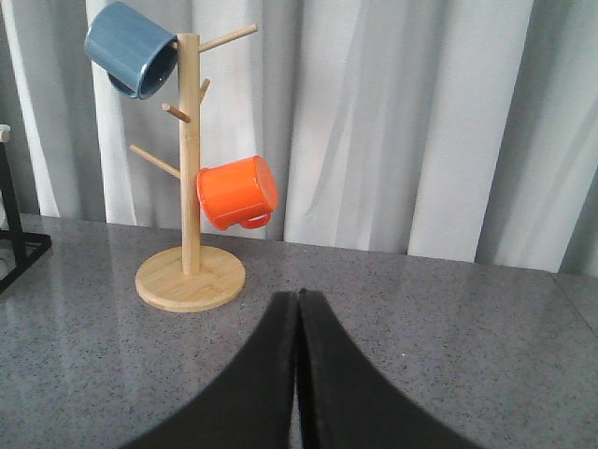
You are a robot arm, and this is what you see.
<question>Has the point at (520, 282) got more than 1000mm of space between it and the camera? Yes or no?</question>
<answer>No.</answer>
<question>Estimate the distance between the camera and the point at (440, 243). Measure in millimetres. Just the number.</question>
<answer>665</answer>
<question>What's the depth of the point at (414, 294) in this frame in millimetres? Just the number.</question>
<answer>589</answer>
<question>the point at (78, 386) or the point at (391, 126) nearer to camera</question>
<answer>point at (78, 386)</answer>
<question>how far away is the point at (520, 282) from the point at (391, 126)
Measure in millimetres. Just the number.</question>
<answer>278</answer>
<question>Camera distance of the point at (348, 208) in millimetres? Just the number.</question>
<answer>650</answer>
